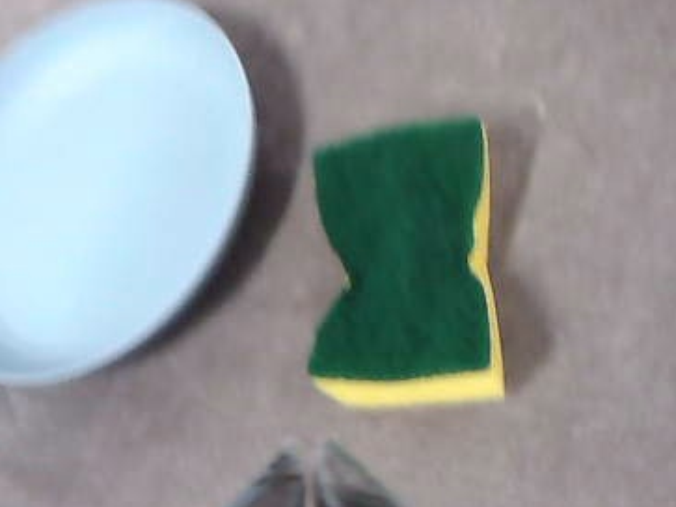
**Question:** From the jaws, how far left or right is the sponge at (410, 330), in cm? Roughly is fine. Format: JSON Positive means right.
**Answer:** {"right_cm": 3}

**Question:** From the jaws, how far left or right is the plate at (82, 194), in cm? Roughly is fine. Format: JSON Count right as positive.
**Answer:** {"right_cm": -11}

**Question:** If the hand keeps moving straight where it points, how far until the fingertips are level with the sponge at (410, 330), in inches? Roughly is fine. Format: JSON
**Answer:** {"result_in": 6}

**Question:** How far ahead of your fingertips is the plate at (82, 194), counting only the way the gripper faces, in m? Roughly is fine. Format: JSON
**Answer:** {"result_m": 0.30}

